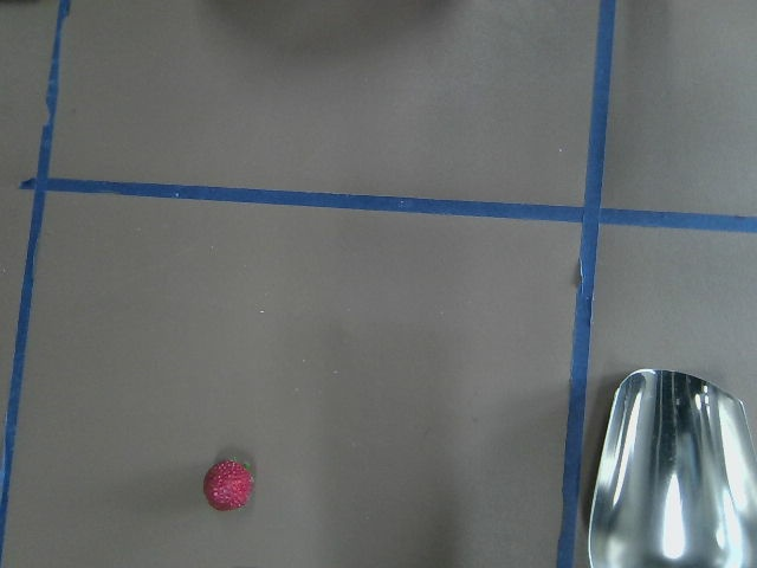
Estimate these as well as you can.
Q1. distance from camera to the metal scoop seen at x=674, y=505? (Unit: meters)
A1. 0.318

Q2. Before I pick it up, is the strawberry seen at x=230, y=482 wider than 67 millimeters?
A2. no

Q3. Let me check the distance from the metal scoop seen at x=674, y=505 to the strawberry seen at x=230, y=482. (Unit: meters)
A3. 0.271

